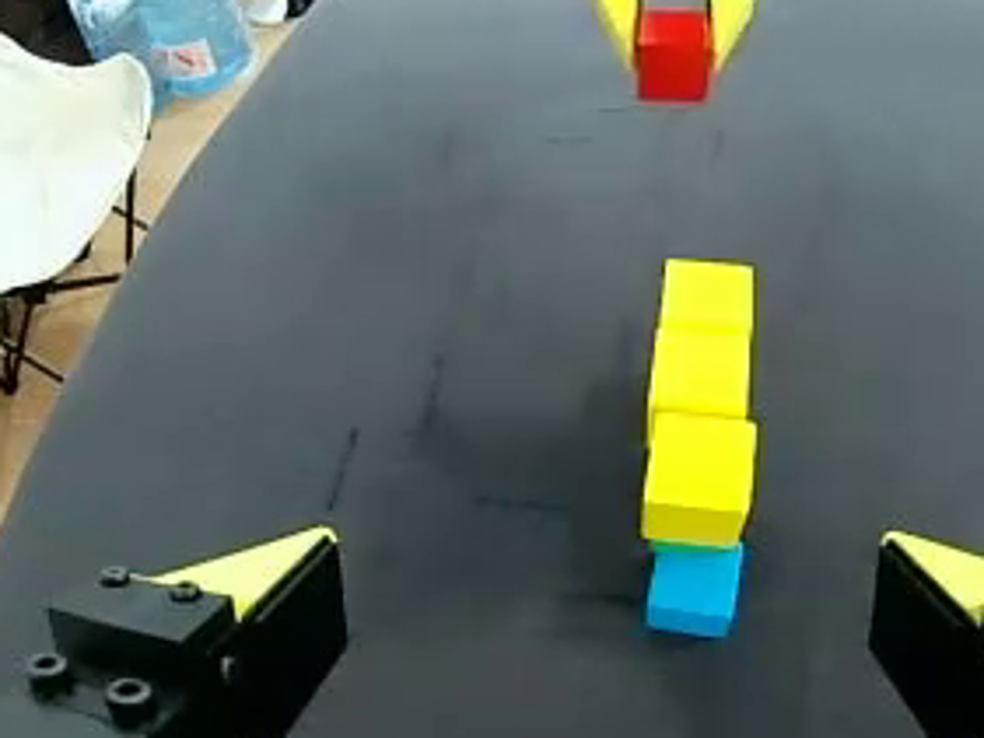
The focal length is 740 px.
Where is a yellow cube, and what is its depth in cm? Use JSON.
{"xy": [698, 484], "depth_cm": 20.5}
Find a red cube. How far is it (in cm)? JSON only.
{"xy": [677, 33], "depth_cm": 30.6}
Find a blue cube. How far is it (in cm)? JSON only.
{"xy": [698, 582], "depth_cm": 23.9}
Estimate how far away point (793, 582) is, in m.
0.268
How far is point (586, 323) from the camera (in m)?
0.356
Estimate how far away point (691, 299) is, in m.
0.251
